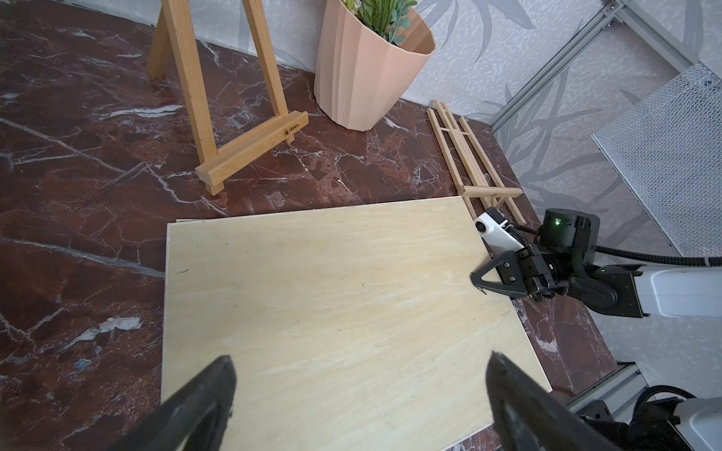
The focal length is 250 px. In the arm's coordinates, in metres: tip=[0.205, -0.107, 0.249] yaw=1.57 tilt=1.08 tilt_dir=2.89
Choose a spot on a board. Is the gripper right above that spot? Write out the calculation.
Board: at (339, 303)
Spot straight below the gripper: (270, 383)
Offset right in the image: about 0.071 m
Offset up in the image: about 0.085 m
Image right, in the arm's axes = (cos(yaw), sin(yaw)) = (cos(1.57), sin(1.57)) = (0.001, 1.000)
Image up, in the arm's axes = (-sin(yaw), cos(yaw)) = (-1.000, 0.001)
Move = offset right * image right + offset up * image up = 0.071 * (0.001, 1.000) + 0.085 * (-1.000, 0.001) = (-0.085, 0.071) m
Target = tip + move = (0.205, -0.107) + (-0.085, 0.071) = (0.120, -0.036) m
Distance to move = sqrt((-0.085)^2 + 0.071^2) = 0.111 m
Lined up (within 0.02 m)? 0.111 >= 0.02, so no
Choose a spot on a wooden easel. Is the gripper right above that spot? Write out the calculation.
Wooden easel: at (174, 40)
Spot straight below the gripper: (270, 383)
Offset right in the image: about -0.157 m
Offset up in the image: about 0.264 m
Image right, in the arm's axes = (cos(yaw), sin(yaw)) = (cos(1.57), sin(1.57)) = (0.001, 1.000)
Image up, in the arm's axes = (-sin(yaw), cos(yaw)) = (-1.000, 0.001)
Move = offset right * image right + offset up * image up = -0.157 * (0.001, 1.000) + 0.264 * (-1.000, 0.001) = (-0.264, -0.157) m
Target = tip + move = (0.205, -0.107) + (-0.264, -0.157) = (-0.059, -0.264) m
Distance to move = sqrt((-0.264)^2 + (-0.157)^2) = 0.307 m
Lined up (within 0.02 m)? 0.307 >= 0.02, so no
